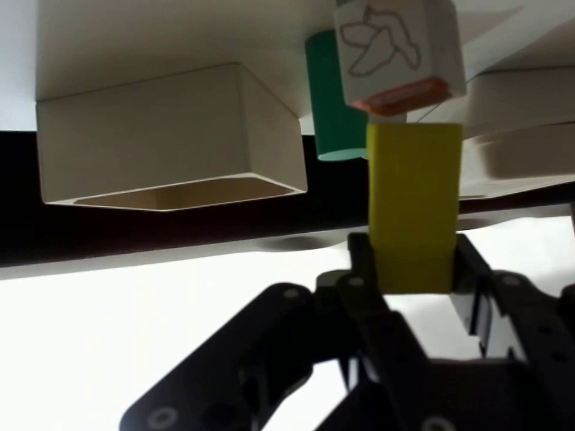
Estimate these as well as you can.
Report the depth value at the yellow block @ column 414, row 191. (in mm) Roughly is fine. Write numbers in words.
one hundred forty-two millimetres
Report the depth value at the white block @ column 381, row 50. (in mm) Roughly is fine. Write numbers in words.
one hundred twenty-four millimetres
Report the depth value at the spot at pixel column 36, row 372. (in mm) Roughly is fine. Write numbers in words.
nine hundred sixty-one millimetres
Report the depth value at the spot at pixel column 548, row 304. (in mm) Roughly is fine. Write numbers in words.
one hundred eleven millimetres
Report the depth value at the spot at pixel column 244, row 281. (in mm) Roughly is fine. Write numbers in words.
one thousand one hundred sixty-four millimetres
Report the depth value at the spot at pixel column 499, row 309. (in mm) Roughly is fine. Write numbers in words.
one hundred six millimetres
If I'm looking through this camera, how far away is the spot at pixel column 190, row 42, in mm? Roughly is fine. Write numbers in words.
two hundred twenty-two millimetres
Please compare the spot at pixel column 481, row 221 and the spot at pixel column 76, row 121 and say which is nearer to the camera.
the spot at pixel column 76, row 121
